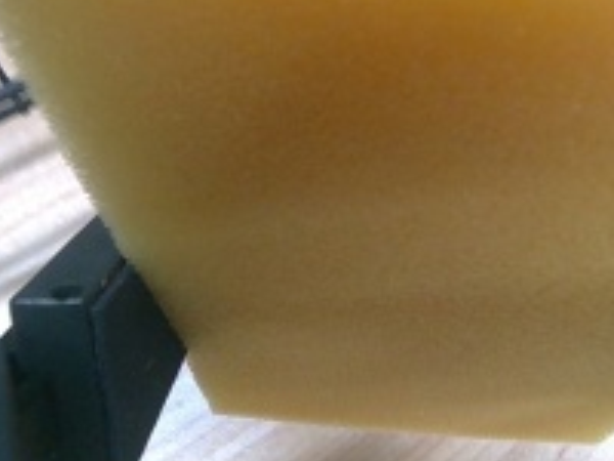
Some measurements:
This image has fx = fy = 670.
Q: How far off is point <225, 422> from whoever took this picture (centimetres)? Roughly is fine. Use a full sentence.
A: Relative to the camera, point <225, 422> sits at a depth of 17 cm.
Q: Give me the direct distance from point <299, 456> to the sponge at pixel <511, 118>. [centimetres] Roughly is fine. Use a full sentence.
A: The direct distance between point <299, 456> and the sponge at pixel <511, 118> works out to 14 cm.
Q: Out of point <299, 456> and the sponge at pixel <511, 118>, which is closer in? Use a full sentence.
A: Looking at point <299, 456> and the sponge at pixel <511, 118>, what sits nearer the lens is the sponge at pixel <511, 118>.
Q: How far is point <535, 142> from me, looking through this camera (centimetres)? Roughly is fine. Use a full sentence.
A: From the lens, point <535, 142> is about 4 cm away.
